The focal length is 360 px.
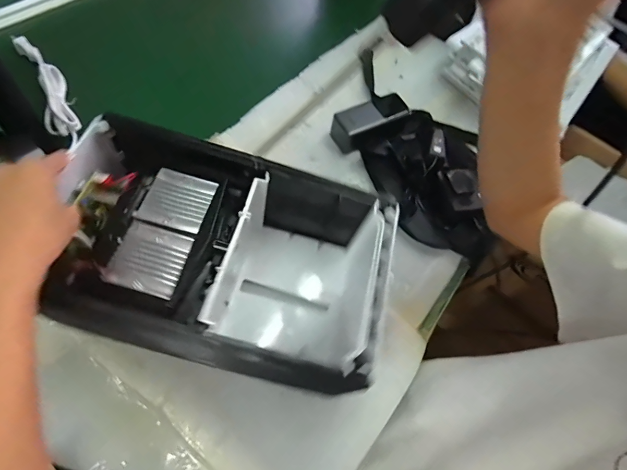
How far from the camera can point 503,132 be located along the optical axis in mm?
301

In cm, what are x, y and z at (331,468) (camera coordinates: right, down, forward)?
(2.0, 25.9, 40.1)

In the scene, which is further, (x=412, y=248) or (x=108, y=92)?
(x=108, y=92)

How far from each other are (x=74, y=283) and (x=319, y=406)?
29.6 cm

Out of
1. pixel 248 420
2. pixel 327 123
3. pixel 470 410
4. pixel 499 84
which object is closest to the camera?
pixel 499 84

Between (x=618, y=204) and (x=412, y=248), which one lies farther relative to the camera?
(x=618, y=204)

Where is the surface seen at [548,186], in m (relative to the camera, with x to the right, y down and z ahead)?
(0.226, -0.046, 0.348)

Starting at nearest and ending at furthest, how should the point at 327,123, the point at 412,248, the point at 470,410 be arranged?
the point at 470,410
the point at 412,248
the point at 327,123

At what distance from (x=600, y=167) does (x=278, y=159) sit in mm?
866

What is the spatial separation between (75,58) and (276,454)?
0.69 metres

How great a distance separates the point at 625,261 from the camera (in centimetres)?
28.5

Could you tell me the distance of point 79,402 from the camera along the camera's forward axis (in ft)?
1.26

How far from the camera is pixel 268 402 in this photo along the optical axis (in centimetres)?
42.0

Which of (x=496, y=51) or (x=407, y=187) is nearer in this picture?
(x=496, y=51)

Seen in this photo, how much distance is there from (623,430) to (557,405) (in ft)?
0.15

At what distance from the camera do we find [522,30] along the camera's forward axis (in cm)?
20.6

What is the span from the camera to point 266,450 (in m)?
0.40

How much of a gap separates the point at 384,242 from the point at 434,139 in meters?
0.29

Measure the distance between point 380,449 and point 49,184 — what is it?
45.1cm

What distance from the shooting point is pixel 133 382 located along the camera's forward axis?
40.4 cm

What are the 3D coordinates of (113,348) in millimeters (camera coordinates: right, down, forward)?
(-229, 131, 416)

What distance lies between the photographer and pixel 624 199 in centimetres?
91.0

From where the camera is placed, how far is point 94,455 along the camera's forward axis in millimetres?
372
